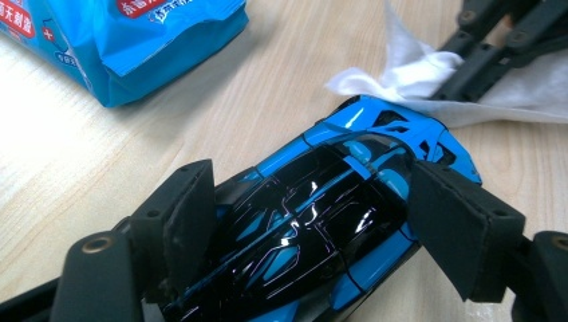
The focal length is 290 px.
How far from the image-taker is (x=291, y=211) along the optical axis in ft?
0.320

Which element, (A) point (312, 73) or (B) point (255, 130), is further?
(A) point (312, 73)

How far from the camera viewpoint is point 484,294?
6.6 centimetres

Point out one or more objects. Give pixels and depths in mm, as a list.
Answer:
- white wet wipe [415, 74]: 145 mm
- blue wet-wipe pack [114, 40]: 130 mm

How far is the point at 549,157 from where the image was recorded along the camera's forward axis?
0.151 metres

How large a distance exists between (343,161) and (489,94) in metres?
0.099

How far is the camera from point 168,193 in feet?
0.243

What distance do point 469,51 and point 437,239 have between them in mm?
111

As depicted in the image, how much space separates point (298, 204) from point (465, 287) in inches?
2.01

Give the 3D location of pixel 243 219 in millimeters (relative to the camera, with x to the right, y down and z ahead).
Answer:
(-13, 18, 88)

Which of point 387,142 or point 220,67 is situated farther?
point 220,67

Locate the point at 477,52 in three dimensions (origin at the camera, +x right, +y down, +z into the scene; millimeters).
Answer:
(89, -50, 133)

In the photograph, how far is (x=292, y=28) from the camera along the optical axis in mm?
213

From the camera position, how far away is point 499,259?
6.3 centimetres

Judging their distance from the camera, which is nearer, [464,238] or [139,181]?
[464,238]

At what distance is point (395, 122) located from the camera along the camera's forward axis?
134 mm

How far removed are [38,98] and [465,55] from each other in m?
0.239

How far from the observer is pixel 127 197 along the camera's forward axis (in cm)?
13.7
